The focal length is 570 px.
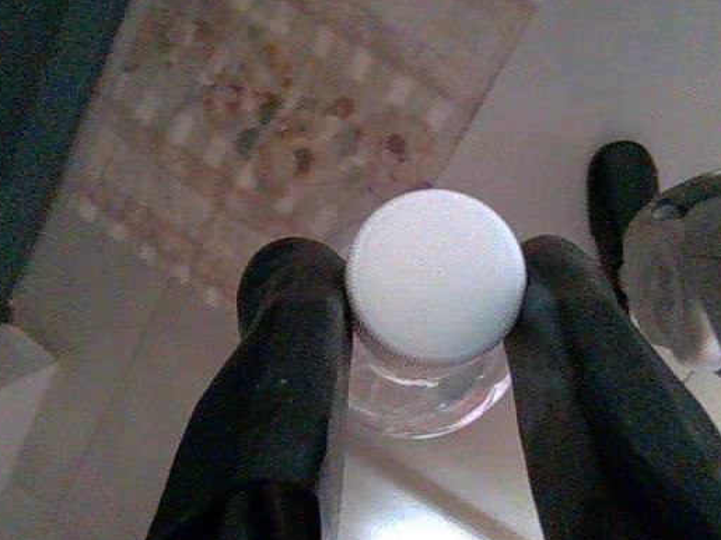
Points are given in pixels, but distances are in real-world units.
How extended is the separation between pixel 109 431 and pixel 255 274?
0.849m

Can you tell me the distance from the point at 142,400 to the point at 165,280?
185 millimetres

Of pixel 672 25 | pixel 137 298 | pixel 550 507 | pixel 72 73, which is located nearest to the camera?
pixel 550 507

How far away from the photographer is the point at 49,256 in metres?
0.780

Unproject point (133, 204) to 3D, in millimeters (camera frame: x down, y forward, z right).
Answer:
(-84, 731, -287)

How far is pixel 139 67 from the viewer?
68.2 cm

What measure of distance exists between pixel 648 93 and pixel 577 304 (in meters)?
0.595

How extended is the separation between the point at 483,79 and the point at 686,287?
39.7 cm

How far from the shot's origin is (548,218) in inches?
24.57

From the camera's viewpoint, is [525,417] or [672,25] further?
[672,25]

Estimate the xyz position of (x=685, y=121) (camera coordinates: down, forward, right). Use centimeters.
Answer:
(-15.6, 56.8, 33.9)

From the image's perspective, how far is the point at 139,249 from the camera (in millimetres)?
747

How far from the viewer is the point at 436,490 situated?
728 mm

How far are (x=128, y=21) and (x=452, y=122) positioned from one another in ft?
1.319

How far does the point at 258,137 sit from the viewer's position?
2.207 ft

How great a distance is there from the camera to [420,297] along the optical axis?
0.279ft

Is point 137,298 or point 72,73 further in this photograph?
point 137,298

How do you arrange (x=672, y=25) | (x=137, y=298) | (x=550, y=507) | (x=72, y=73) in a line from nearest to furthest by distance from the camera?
(x=550, y=507)
(x=672, y=25)
(x=72, y=73)
(x=137, y=298)

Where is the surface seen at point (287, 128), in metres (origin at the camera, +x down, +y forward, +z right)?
(-0.167, 0.662, -0.084)

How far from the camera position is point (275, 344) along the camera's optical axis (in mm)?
70

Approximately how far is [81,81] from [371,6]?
352 millimetres

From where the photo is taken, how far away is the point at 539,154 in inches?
23.99

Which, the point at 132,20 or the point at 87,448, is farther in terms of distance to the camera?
the point at 87,448
